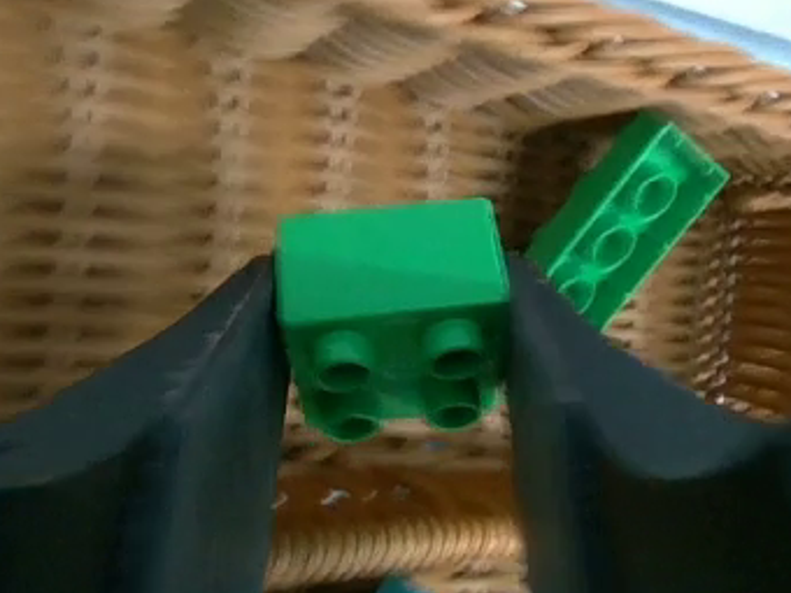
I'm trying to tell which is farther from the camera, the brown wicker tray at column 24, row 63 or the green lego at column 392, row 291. the brown wicker tray
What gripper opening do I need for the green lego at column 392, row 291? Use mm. 30 millimetres
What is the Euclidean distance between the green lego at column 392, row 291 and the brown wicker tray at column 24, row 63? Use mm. 88 millimetres
